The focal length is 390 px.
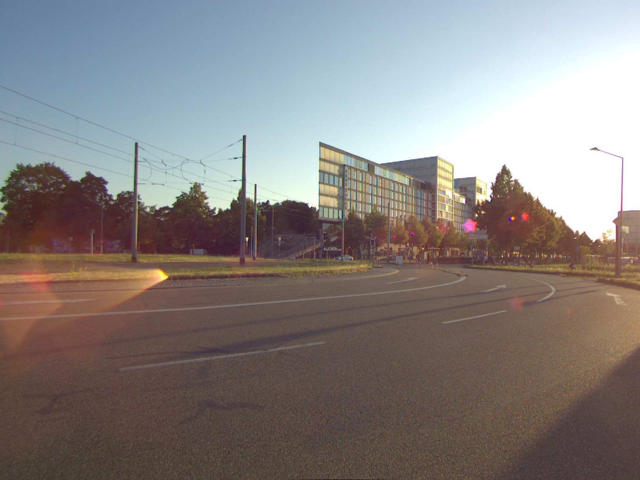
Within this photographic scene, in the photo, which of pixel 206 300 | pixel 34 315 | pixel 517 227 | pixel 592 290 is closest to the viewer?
pixel 34 315

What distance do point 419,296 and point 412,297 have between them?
0.36 m

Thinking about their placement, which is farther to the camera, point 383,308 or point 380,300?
point 380,300

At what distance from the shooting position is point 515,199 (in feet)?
183

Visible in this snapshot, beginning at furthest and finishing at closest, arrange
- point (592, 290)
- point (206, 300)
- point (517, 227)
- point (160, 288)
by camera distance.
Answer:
1. point (517, 227)
2. point (592, 290)
3. point (160, 288)
4. point (206, 300)

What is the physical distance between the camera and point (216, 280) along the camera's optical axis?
1409 cm

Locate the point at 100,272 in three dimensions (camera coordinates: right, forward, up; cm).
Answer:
(-890, 1650, -129)

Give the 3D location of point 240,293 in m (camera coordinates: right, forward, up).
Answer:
(-2.25, 11.35, -1.46)

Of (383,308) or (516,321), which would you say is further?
(383,308)

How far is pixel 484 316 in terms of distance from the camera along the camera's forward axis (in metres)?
8.40

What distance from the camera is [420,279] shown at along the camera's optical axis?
1745 centimetres

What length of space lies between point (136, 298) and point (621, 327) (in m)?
10.8

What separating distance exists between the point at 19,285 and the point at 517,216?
196 feet

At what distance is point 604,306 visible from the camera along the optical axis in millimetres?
10535

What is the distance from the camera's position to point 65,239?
7836 cm

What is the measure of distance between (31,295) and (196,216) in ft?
208

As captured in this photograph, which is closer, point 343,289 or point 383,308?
point 383,308

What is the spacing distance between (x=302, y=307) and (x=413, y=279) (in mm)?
9571

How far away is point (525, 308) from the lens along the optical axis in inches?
382

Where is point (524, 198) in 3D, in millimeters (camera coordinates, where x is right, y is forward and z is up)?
(30098, 56488, 5859)

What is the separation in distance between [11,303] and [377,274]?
1465 centimetres

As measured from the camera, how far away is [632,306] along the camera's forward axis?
35.1 ft

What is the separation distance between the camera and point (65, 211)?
7615 cm
